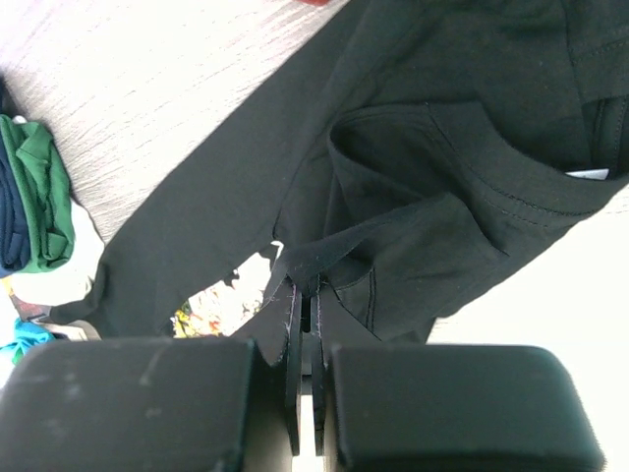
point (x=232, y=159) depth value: 31.6 centimetres
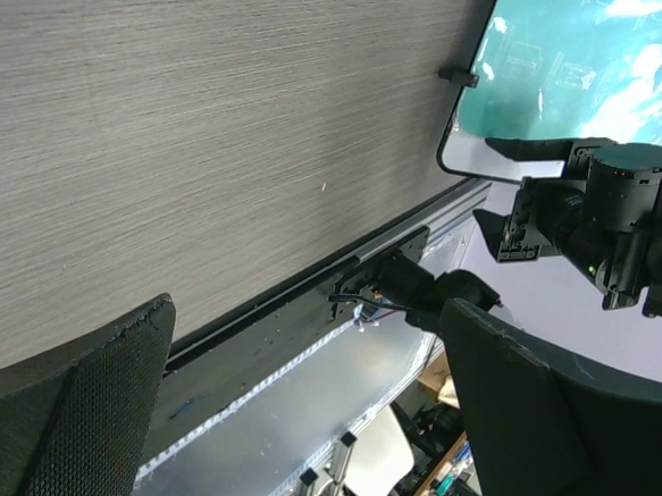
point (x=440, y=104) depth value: 51.0 centimetres
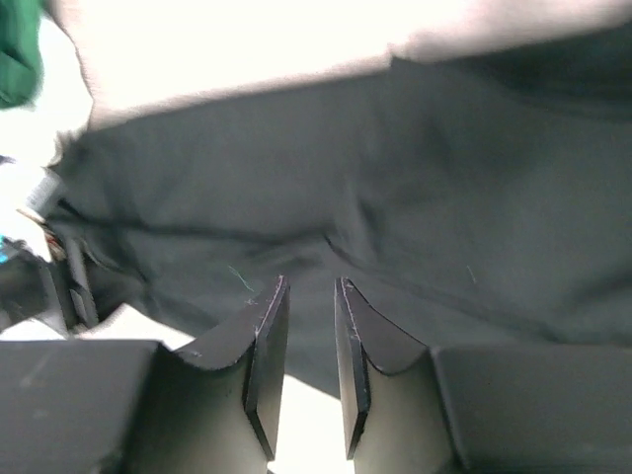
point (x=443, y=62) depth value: 18.0 centimetres
